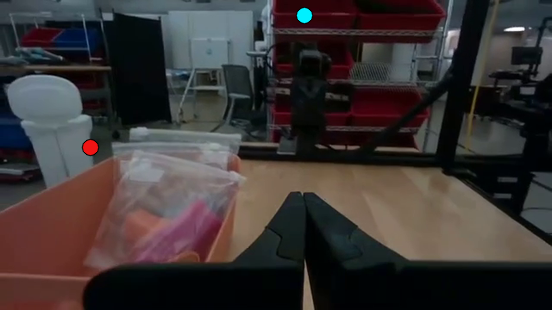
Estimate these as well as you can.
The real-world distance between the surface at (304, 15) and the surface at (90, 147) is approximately 217.8 cm.
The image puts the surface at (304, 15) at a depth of 185.8 cm.
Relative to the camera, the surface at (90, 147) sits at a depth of 252.2 cm.
